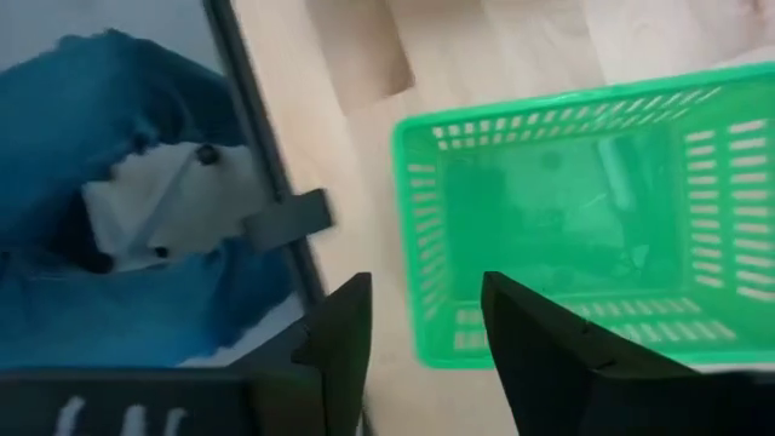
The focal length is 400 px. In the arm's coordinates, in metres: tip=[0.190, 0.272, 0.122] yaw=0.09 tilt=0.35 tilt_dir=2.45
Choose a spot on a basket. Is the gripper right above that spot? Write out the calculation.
Basket: pixel (590, 191)
Going straight down, the gripper lands at: (460, 228)
Error right in the picture ≈ 0.069 m
Error up in the picture ≈ 0.023 m
Picture right, in the arm's axes = (cos(yaw), sin(yaw)) = (cos(0.09), sin(0.09)) = (0.996, 0.090)
Picture up, in the arm's axes = (-sin(yaw), cos(yaw)) = (-0.090, 0.996)
Move = error right × picture right + error up × picture up = 0.069 × (0.996, 0.090) + 0.023 × (-0.090, 0.996) = (0.067, 0.029) m
Target = tip + move = (0.190, 0.272) + (0.067, 0.029) = (0.257, 0.301) m
Distance to move = √(0.067² + 0.029²) = 0.073 m
Lined up (within 0.02 m)? 0.073 ≥ 0.02, so no
